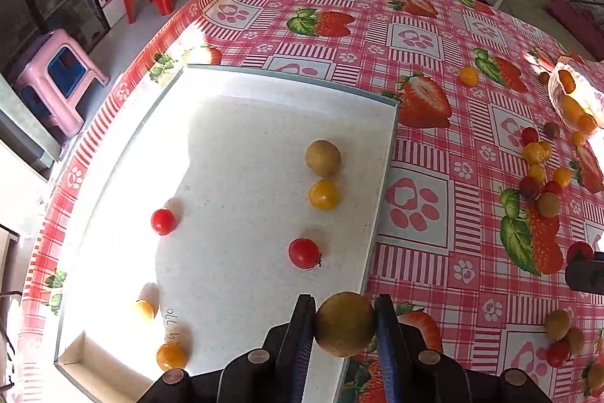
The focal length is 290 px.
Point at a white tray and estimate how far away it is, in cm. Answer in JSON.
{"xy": [220, 148], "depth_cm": 21.9}
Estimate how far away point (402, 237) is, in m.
0.21
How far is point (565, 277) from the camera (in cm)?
14.5
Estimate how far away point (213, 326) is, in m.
0.17
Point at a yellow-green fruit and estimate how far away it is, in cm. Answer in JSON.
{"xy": [345, 317], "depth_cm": 10.4}
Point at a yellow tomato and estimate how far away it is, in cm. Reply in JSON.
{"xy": [325, 194], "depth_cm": 19.7}
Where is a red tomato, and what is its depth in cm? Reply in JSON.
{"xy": [304, 255], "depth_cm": 18.2}
